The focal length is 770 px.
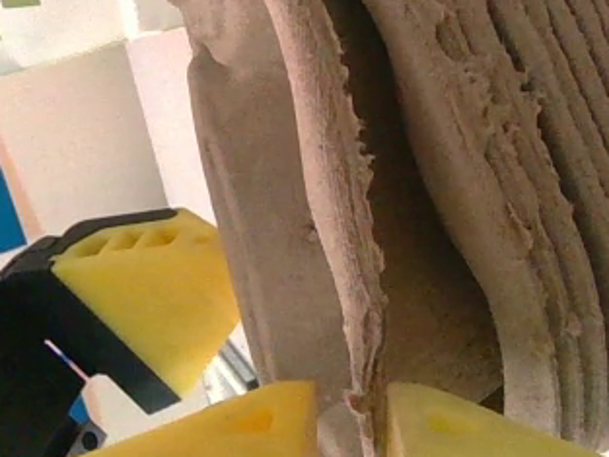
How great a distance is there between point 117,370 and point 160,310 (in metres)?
0.031

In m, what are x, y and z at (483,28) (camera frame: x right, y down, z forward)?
(0.025, -0.028, 0.105)

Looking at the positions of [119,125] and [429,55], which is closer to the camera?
[429,55]

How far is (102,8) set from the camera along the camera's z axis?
1.129ft

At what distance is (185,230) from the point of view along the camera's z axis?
8.63 inches

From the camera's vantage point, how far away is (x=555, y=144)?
0.358 feet

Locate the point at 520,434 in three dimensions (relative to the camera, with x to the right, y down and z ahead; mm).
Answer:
(21, 20, 77)

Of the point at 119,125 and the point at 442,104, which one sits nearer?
the point at 442,104

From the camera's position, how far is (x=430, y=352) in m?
0.107

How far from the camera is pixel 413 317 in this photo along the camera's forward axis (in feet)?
0.347

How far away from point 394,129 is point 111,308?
0.145 m

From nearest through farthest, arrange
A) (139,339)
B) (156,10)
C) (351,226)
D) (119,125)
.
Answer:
(351,226) < (139,339) < (156,10) < (119,125)

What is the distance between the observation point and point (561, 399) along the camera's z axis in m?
0.108

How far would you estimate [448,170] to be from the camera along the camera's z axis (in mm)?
103

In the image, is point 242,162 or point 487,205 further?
point 242,162

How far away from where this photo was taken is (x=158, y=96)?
24.07 inches

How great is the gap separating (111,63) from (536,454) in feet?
2.290

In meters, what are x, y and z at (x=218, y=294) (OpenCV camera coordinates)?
(-0.024, 0.018, 0.218)

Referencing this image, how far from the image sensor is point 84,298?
0.229 meters

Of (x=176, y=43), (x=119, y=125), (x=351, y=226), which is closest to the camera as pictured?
(x=351, y=226)

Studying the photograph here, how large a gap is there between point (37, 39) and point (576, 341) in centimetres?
30.0

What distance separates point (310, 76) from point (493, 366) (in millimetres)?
51
